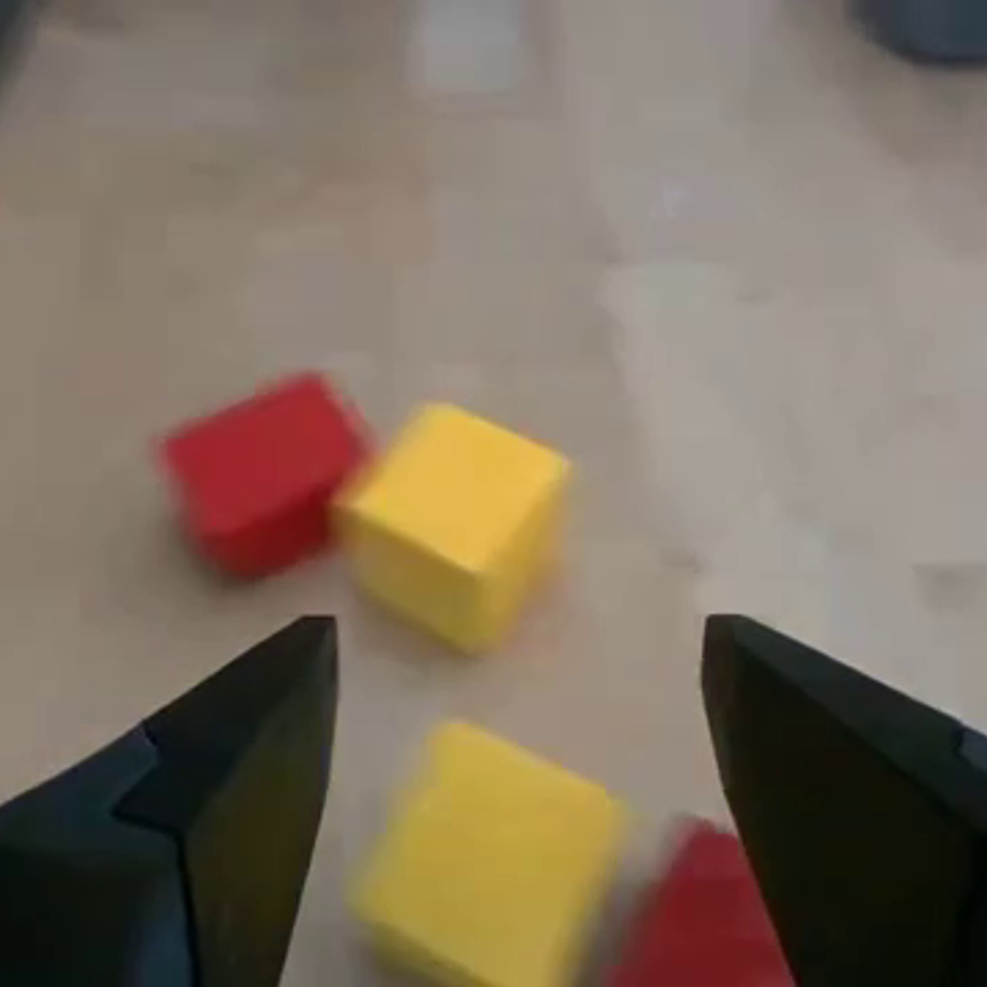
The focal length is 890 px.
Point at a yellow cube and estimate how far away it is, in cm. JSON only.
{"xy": [453, 522], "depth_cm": 15.3}
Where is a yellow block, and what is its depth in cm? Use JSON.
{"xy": [486, 856], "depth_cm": 11.9}
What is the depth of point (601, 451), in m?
0.199
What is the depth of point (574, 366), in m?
0.215
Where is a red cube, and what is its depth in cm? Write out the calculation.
Position in the image: (261, 470)
Edges: (239, 405), (308, 554)
Apparent size = √((308 − 239)² + (554 − 405)²) = 164 px
Physical size ≈ 3.3 cm
Depth = focal length × physical size ÷ apparent size = 890 × 3.3 ÷ 164 = 17.9 cm
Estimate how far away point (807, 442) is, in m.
0.198
